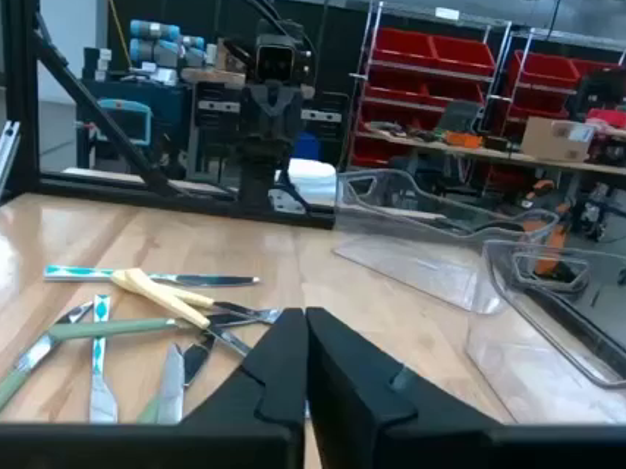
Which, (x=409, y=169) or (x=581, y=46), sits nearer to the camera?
(x=409, y=169)

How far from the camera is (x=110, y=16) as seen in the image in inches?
133.24

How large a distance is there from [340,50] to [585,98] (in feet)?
6.919

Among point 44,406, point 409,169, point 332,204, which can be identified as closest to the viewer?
point 44,406

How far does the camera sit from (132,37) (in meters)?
2.889

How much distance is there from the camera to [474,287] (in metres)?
0.634

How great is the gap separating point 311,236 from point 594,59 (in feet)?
16.839

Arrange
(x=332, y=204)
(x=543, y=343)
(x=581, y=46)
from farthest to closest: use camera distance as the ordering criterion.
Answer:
(x=581, y=46) > (x=332, y=204) > (x=543, y=343)

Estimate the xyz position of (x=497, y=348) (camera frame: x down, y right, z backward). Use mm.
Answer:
(114, 183, -498)

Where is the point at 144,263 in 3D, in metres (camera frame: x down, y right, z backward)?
(0.033, -0.194, -0.527)

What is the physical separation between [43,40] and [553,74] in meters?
4.853

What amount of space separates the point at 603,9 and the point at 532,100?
109.5 centimetres

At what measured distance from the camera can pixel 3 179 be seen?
61.7cm

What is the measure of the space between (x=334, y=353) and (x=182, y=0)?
3.945m

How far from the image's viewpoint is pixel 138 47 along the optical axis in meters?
2.888

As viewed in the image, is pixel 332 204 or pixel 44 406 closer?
pixel 44 406

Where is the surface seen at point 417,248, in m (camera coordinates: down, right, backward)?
(0.022, 0.154, -0.742)

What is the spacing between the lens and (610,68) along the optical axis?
4.335 meters

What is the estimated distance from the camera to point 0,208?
60.4 cm

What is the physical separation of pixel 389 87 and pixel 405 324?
4.256 m

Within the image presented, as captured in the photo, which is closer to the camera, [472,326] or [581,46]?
[472,326]

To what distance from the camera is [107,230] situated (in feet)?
1.974

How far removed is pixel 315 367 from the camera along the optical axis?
0.087 metres
